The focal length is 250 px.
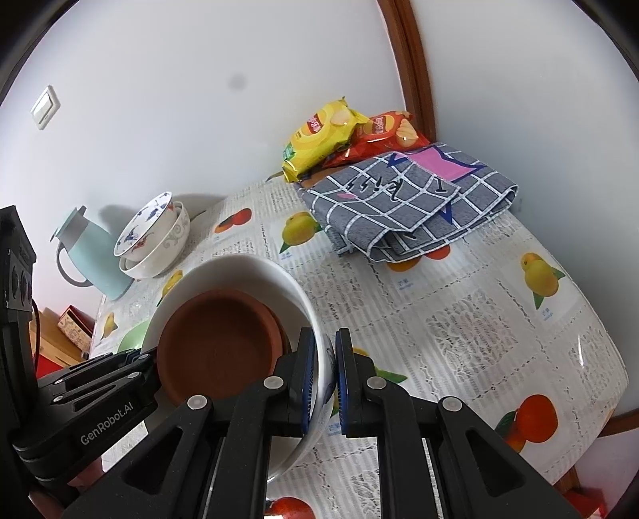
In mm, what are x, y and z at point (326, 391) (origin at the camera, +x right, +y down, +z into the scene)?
(1, 44, 83)

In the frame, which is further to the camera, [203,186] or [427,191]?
[203,186]

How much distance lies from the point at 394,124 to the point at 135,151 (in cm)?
54.1

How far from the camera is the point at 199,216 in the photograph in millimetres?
517

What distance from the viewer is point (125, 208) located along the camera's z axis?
44.4 cm

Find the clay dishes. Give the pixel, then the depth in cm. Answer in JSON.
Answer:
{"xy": [220, 343], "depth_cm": 12.2}

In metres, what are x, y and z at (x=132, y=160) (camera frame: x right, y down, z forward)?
(-0.429, -0.251, 0.383)

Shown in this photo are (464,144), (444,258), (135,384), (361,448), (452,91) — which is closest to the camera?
(135,384)

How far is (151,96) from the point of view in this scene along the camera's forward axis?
309 millimetres

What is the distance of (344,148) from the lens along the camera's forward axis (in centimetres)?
40.6

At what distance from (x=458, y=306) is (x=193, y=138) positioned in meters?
0.561

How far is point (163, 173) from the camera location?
0.437m

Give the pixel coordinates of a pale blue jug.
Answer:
(92, 256)

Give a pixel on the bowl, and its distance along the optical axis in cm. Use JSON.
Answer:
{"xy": [248, 268], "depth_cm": 13.0}

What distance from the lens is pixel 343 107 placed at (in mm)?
357

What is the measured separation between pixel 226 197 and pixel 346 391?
56.2cm

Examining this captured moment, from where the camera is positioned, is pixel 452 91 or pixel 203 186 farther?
pixel 203 186

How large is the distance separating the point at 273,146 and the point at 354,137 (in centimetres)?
19.8

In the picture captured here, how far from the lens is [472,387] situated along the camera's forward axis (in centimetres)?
17.7

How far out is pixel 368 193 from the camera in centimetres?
32.4
